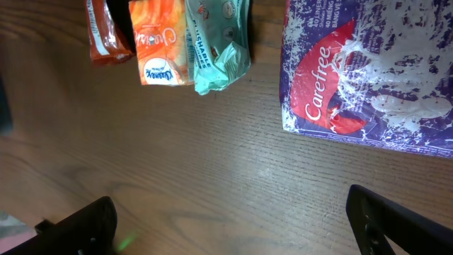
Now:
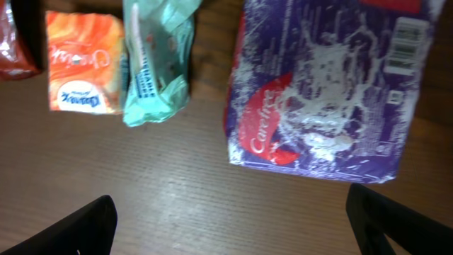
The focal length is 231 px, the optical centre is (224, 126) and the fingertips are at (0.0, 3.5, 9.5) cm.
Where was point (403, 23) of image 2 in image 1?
out of view
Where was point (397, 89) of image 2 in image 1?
out of view
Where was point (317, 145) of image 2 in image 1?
[391, 111]
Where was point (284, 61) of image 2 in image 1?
[344, 8]
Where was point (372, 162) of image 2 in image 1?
out of view
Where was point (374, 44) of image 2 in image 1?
out of view
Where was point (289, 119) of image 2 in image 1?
[351, 79]
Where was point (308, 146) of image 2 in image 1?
[379, 112]
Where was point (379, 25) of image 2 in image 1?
out of view
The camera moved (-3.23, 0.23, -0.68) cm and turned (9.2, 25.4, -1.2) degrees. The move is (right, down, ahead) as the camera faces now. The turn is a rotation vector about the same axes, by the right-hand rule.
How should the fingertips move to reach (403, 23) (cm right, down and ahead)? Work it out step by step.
Match in image 1: out of view, so can't triangulate
Depth by eye ≈ 13.6 cm
Right of the camera ≈ 10.7 cm
Down from the camera ≈ -6.1 cm
From the fingertips = (right, down, depth) - fingertips = (10.7, -6.1, 13.6) - (0.0, 3.5, 9.5) = (10.7, -9.6, 4.1) cm
Between the fingers? no
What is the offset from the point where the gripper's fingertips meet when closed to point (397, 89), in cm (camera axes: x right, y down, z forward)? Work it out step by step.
Match in image 1: out of view, so can't triangulate
Depth by eye ≈ 14.2 cm
Right of the camera ≈ 10.8 cm
Down from the camera ≈ -2.3 cm
From the fingertips = (right, down, depth) - fingertips = (10.8, -2.3, 14.2) - (0.0, 3.5, 9.5) = (10.8, -5.8, 4.7) cm
Between the fingers? no
